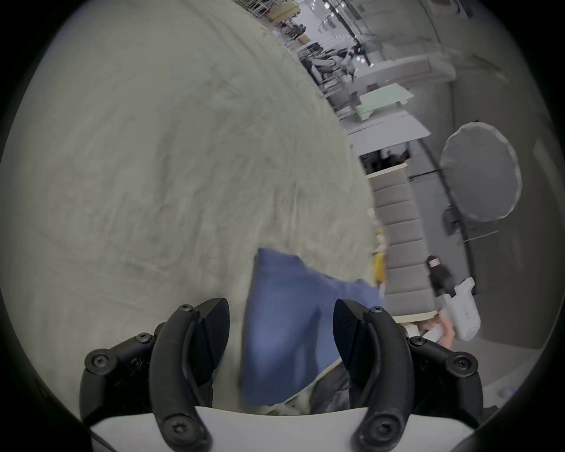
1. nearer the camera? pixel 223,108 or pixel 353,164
pixel 223,108
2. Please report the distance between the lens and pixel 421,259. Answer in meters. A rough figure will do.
0.82 m
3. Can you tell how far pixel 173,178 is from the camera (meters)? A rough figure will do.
0.11 m
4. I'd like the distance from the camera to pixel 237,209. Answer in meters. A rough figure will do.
0.15 m
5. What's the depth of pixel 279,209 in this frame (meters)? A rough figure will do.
0.21 m
